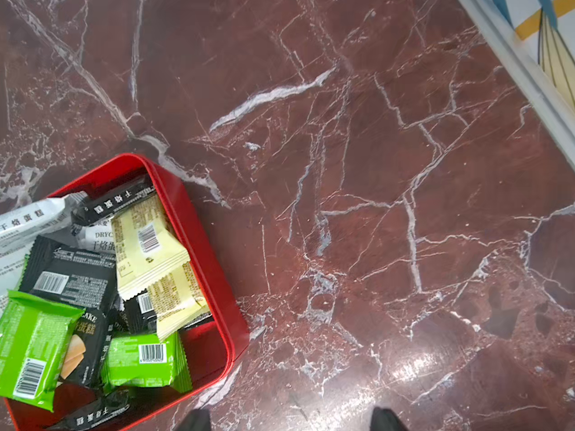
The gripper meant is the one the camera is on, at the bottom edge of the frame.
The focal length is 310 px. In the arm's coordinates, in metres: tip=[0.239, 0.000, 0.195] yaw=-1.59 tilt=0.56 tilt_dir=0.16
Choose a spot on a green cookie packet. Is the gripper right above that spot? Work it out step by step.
Green cookie packet: at (147, 360)
Spot straight below the gripper: (312, 326)
Offset right in the image: about -0.138 m
Offset up in the image: about -0.024 m
Image right, in the arm's axes = (cos(yaw), sin(yaw)) = (cos(-1.59), sin(-1.59)) = (-0.019, -1.000)
Image up, in the arm's axes = (-sin(yaw), cos(yaw)) = (1.000, -0.019)
Move = offset right * image right + offset up * image up = -0.138 * (-0.019, -1.000) + (-0.024) * (1.000, -0.019) = (-0.021, 0.138) m
New position = tip + move = (0.239, 0.000) + (-0.021, 0.138) = (0.218, 0.138) m
Length of the move = sqrt((-0.021)^2 + 0.138^2) = 0.140 m
Lined up (within 0.02 m)? 0.140 >= 0.02, so no
